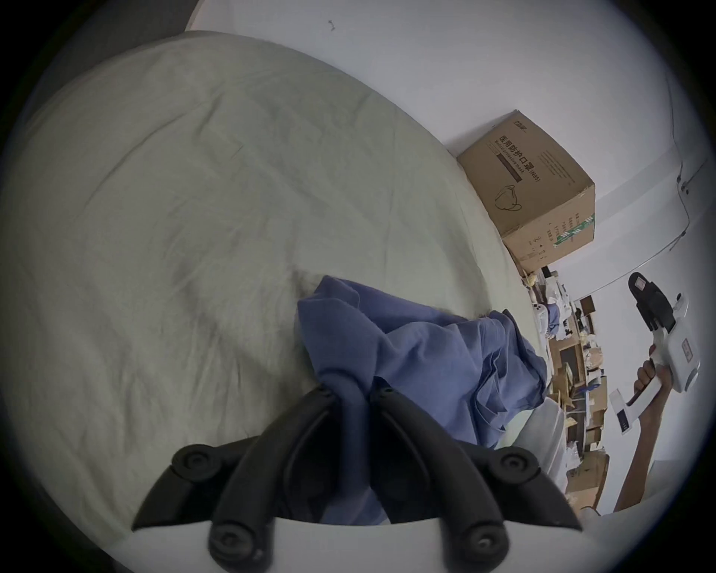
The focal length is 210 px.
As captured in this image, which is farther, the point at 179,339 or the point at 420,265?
the point at 420,265

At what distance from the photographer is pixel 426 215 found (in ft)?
0.956

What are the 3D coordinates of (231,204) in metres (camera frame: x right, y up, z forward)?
(-0.086, 0.056, 0.120)

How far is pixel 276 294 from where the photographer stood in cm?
11.9

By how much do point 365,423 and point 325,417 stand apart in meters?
0.021

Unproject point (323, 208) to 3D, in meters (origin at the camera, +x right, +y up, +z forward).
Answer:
(-0.029, 0.067, 0.170)

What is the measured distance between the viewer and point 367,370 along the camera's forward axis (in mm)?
102

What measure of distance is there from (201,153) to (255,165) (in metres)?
0.048

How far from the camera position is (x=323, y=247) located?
0.507 ft

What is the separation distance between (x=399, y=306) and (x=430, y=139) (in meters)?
0.878

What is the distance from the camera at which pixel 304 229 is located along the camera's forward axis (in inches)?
5.88

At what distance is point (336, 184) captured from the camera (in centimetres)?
19.3

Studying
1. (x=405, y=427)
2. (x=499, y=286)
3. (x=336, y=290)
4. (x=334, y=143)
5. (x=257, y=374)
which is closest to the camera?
(x=405, y=427)

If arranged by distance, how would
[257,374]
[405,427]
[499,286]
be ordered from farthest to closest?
[499,286], [257,374], [405,427]

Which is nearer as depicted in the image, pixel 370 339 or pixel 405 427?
pixel 405 427

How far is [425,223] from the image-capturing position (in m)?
0.278

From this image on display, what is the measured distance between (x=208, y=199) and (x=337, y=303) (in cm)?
11.0

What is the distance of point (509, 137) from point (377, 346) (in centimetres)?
121.7

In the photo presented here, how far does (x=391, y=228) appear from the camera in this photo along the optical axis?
0.716 feet

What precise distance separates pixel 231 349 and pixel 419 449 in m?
0.095

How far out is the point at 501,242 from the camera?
655 millimetres

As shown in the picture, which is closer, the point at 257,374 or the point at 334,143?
the point at 257,374

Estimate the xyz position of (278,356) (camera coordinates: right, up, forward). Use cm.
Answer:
(-4.3, -3.7, 10.6)
